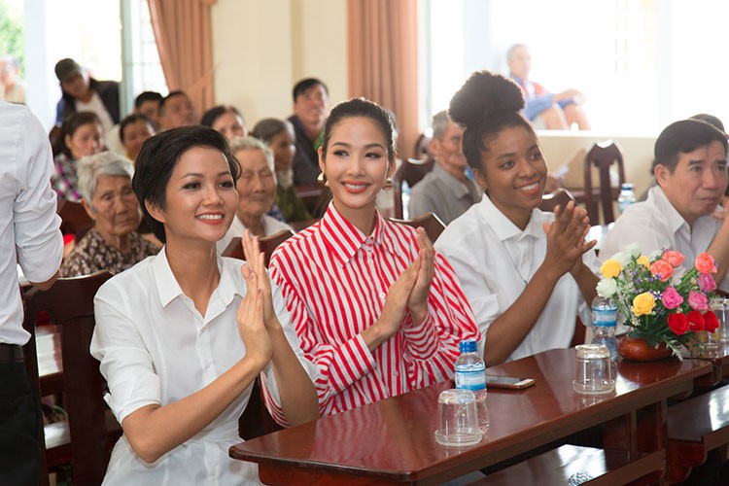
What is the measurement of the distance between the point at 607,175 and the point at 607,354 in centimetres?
370

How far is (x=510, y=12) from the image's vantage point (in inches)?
330

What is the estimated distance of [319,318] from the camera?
7.75 ft

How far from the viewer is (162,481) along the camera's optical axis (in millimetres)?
2055

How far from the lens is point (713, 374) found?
2363mm

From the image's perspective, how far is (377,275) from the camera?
95.4 inches

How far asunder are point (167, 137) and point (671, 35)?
6234 millimetres

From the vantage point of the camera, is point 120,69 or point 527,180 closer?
point 527,180

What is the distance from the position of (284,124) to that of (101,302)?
3295mm

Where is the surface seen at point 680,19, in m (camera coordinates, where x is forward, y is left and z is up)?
(7.67, -2.32, 1.64)

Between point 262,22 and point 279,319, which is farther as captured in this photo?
point 262,22

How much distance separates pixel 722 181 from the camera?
3.11 m

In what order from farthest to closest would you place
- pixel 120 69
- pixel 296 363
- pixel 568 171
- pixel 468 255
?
pixel 120 69 → pixel 568 171 → pixel 468 255 → pixel 296 363

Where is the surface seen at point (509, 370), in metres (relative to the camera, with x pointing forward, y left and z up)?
(2.28, -0.32, -0.28)

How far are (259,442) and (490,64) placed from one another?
6.75 metres

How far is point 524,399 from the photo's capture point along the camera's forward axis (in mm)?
2051

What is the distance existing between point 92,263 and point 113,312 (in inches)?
56.6

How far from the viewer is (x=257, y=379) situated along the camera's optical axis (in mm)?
2334

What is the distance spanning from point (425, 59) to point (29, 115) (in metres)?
6.83

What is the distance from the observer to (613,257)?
8.18 ft

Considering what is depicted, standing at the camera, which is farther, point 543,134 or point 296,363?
point 543,134

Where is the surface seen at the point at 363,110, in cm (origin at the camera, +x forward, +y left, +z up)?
(247, 0, 31)

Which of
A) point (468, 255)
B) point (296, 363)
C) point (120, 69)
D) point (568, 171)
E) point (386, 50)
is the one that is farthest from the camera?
point (120, 69)
